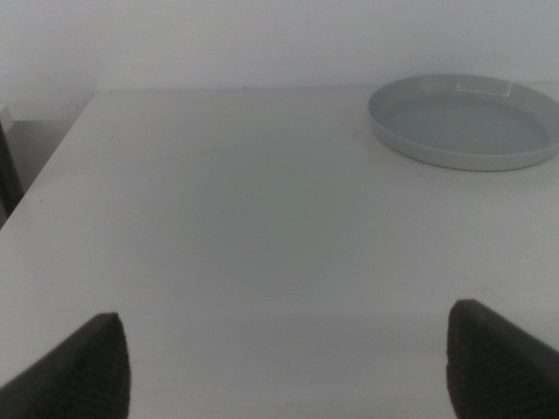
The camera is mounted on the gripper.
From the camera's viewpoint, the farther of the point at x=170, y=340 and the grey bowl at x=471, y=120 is the grey bowl at x=471, y=120.
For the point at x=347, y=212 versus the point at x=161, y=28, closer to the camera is the point at x=347, y=212.
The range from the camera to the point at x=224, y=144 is 51.4 centimetres.
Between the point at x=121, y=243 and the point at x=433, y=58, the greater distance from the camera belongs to the point at x=433, y=58.
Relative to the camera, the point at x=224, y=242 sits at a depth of 38.2 centimetres.
